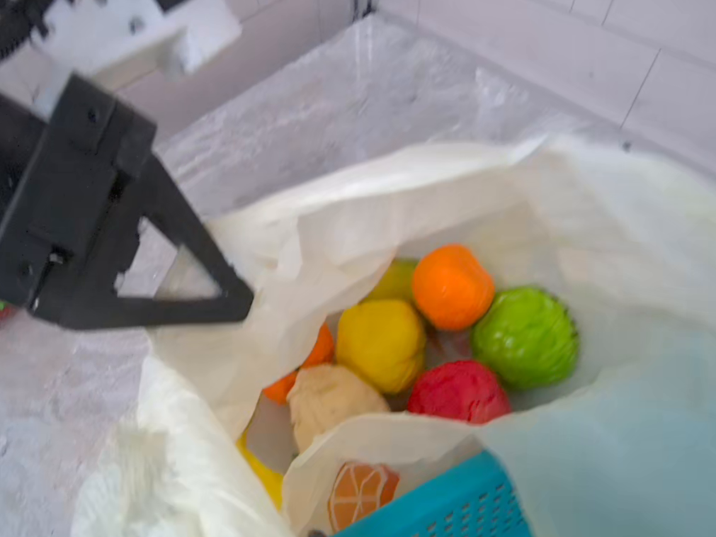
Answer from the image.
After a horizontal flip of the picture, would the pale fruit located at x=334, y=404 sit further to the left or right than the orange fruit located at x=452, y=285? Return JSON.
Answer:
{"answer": "right"}
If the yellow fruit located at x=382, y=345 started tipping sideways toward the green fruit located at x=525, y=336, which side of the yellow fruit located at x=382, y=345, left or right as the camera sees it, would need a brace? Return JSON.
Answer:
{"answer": "right"}
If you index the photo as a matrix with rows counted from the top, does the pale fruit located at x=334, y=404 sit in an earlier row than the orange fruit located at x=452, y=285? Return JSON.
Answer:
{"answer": "no"}
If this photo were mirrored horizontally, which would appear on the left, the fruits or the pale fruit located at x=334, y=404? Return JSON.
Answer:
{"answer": "the fruits"}
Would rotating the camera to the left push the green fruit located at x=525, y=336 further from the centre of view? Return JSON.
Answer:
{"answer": "yes"}
